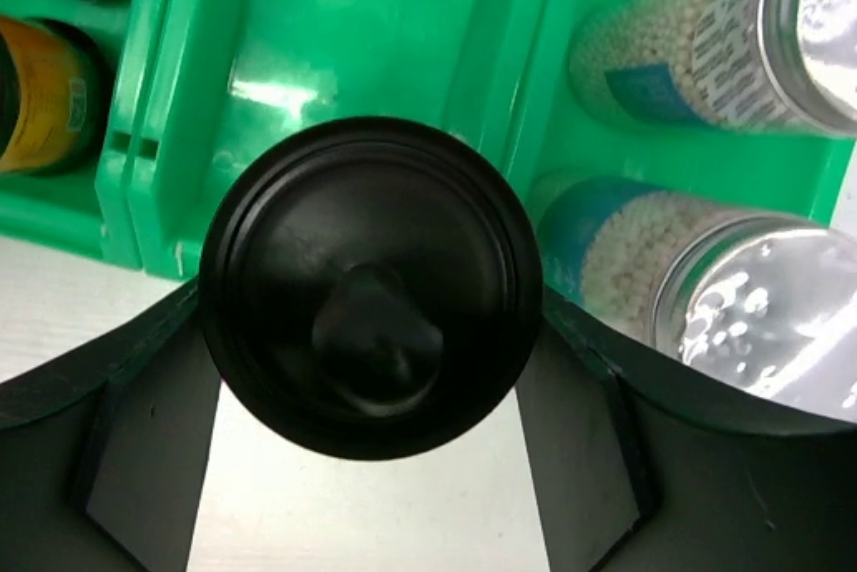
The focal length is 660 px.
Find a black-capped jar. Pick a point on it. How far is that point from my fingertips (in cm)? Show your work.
Where the fingertips would meet: at (366, 288), depth ≈ 14.9 cm
Black-capped jar: at (372, 283), depth ≈ 9.6 cm
Ahead = object depth - fingertip depth = 9.6 - 14.9 = -5.3 cm
Right of the fingertips ≈ 0.1 cm
Down from the fingertips ≈ -0.8 cm
Total distance = √(ahead² + right² + down²) = √((-5.3)² + 0.1² + (-0.8)²) = 5.4 cm
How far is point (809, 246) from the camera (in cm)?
15.2
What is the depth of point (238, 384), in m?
0.115
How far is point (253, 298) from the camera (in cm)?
11.2
